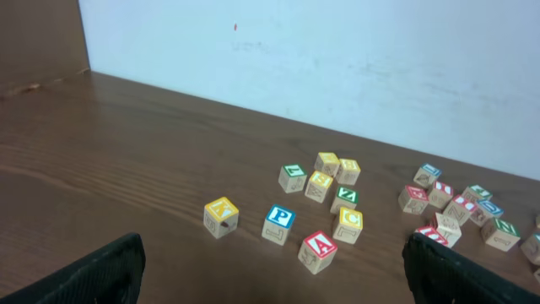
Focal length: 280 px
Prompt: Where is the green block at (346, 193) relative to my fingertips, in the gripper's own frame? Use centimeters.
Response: Move 10.5 centimeters to the right, 15.0 centimeters down and 25.1 centimeters forward.

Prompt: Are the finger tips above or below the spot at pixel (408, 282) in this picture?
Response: The finger tips appear above the spot at pixel (408, 282) in the picture.

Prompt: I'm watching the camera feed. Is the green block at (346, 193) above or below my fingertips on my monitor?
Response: In the picture, the green block at (346, 193) is above the fingertips.

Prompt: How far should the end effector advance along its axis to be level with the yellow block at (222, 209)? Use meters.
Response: Estimated 0.188 meters.

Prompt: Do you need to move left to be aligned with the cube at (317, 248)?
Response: no

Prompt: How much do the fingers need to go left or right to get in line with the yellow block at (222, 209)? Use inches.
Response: I'd say 2.3 inches to the left.

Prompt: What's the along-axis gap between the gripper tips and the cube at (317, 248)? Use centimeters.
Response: That'd be 15.1 centimeters.

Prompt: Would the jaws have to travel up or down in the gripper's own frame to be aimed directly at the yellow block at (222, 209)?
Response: You'd move down.

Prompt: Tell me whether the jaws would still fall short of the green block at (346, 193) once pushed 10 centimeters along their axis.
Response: yes

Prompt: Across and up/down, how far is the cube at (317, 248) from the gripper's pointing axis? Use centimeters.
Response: In the gripper's own frame, pointing the fingers straight at the cube at (317, 248) calls for a shift of 5.0 centimeters to the right and 15.3 centimeters down.

